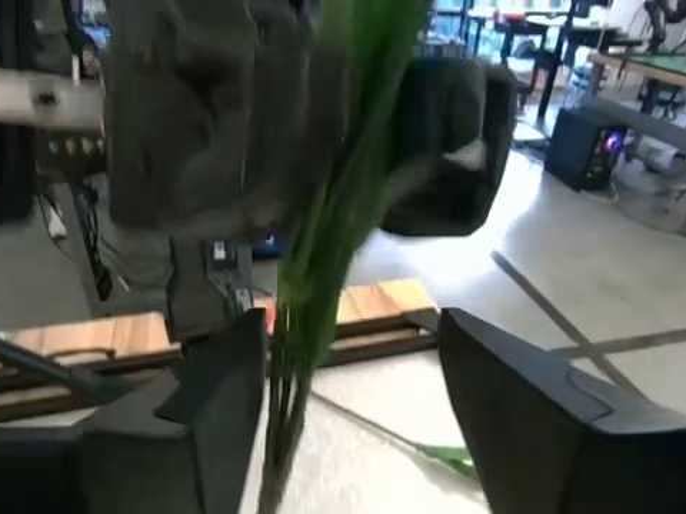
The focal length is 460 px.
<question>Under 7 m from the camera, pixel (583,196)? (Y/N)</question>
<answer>Y</answer>
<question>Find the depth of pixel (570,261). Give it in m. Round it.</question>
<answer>Maybe 2.55 m.</answer>
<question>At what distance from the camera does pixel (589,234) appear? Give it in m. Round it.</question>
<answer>2.83 m, roughly.</answer>
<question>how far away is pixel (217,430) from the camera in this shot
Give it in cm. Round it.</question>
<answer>Depth: 7 cm.</answer>
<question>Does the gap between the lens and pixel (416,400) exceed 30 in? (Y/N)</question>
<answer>N</answer>
